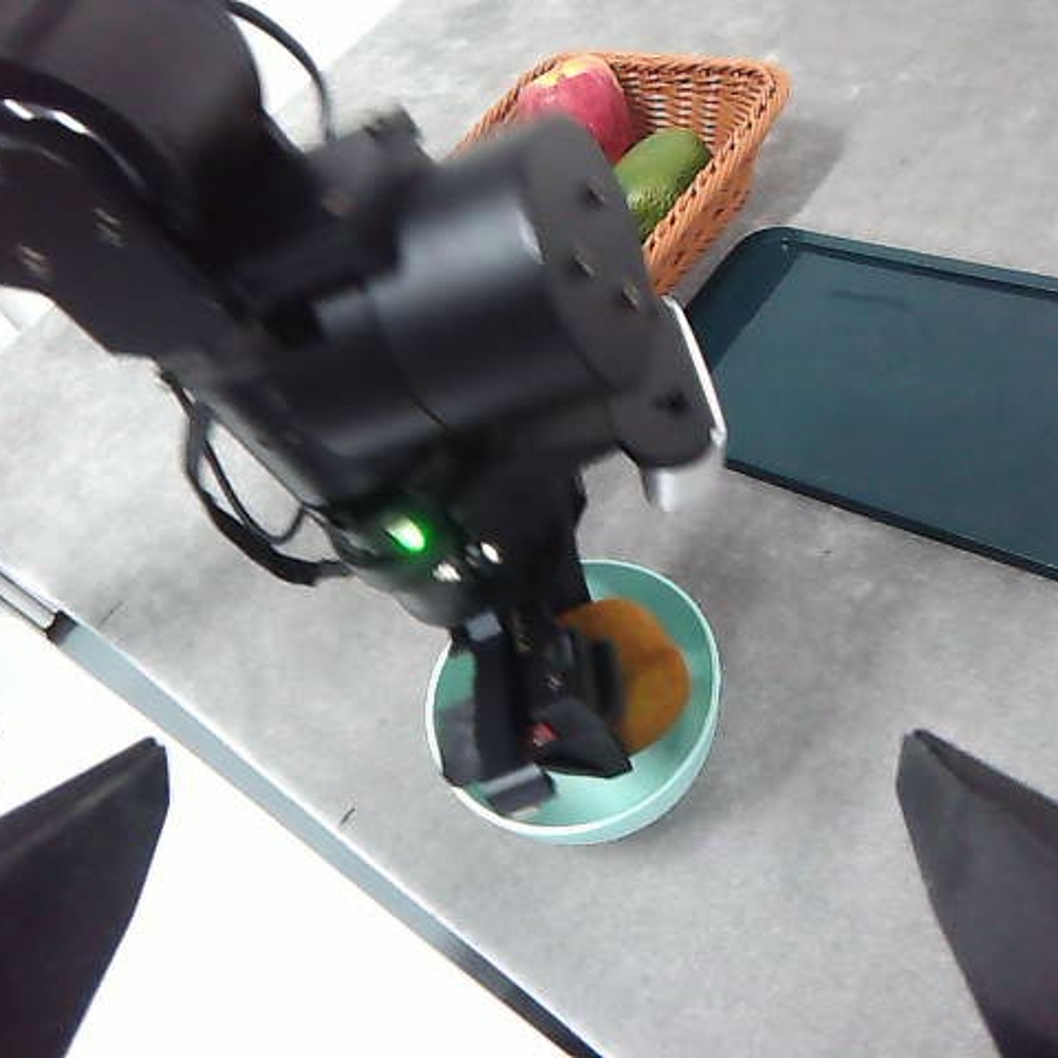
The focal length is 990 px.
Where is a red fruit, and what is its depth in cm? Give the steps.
Location: (583, 89)
Edge pixels: (538, 78), (632, 122)
Size in the image = √((632 − 538)² + (122 − 78)²) = 104 px
Real size ≈ 6.5 cm
Distance = focal length × real size / size in the image = 990 × 6.5 / 104 = 61.9 cm
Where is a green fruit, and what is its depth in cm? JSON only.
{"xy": [660, 164], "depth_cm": 56.5}
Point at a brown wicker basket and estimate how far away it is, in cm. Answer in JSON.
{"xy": [728, 100], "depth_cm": 59.7}
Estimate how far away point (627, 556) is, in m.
0.486
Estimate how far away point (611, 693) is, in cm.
32.4
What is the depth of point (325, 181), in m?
0.208
